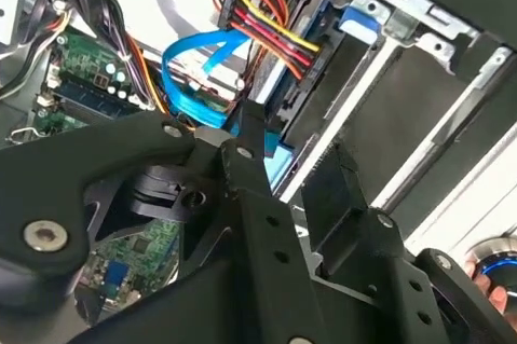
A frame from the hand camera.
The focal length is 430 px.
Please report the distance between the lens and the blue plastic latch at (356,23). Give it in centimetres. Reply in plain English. In this image, the depth of the blue plastic latch at (356,23) is roughly 18.1 centimetres.
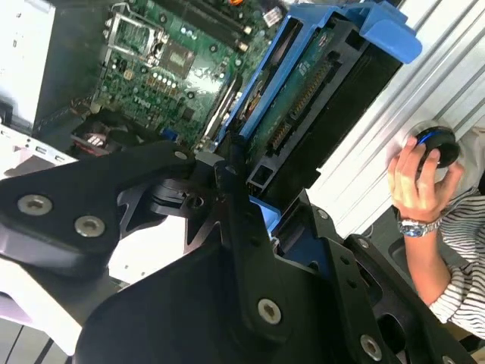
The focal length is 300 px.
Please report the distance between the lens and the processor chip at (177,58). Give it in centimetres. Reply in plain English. In this image, the depth of the processor chip at (177,58) is roughly 42.1 centimetres.
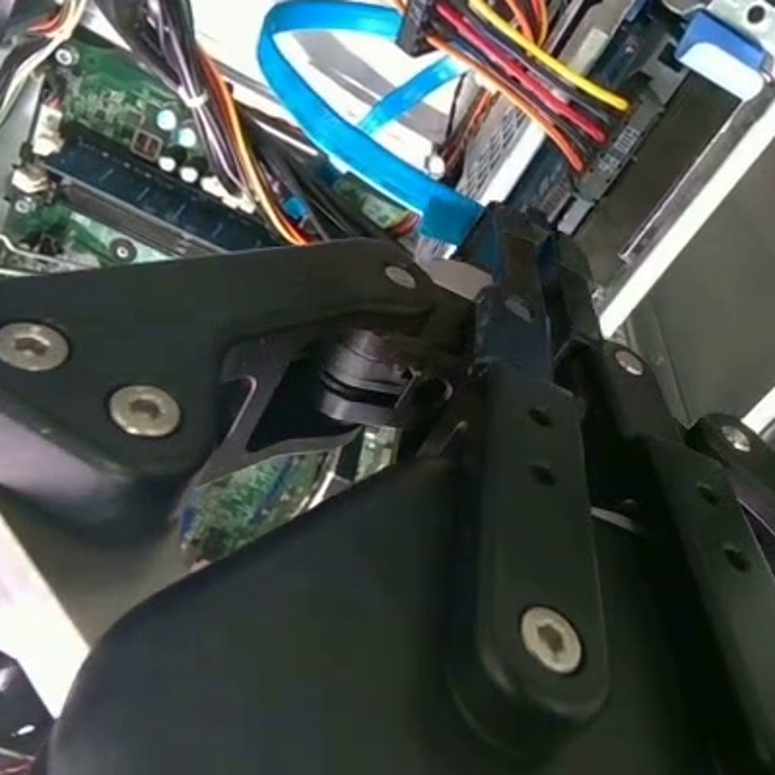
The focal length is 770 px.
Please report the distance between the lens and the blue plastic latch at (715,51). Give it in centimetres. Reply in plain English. In this image, the depth of the blue plastic latch at (715,51) is roughly 14.1 centimetres.
